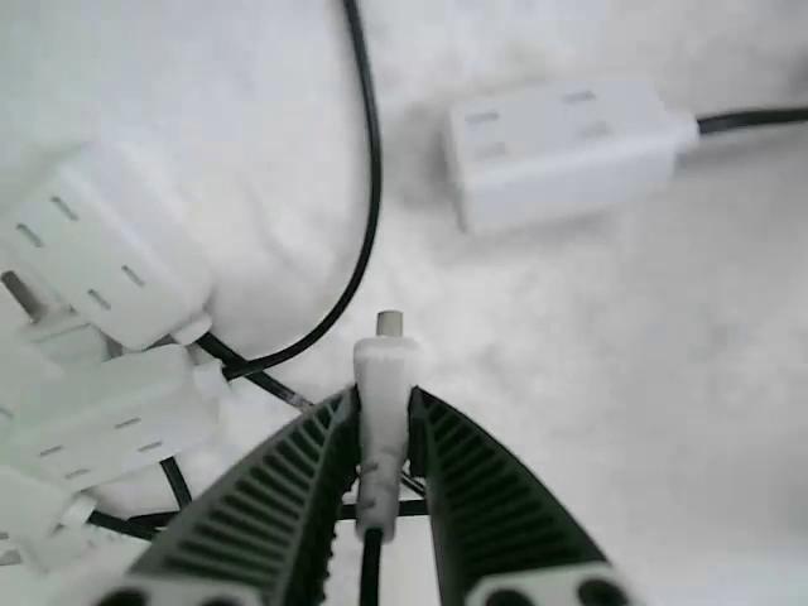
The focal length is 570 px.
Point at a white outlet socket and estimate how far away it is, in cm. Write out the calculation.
Position in the image: (562, 144)
Edge pixels: (449, 171), (696, 120)
Apparent span = sqrt((696 - 449)^2 + (171 - 120)^2) = 252 px
True span ≈ 5.6 cm
Depth = focal length * true span / apparent span = 570 * 5.6 / 252 = 12.7 cm
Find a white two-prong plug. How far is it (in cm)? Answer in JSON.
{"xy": [384, 379], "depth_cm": 12.1}
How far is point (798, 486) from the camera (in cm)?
21.2
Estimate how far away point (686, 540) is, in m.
0.23
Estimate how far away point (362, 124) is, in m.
0.14
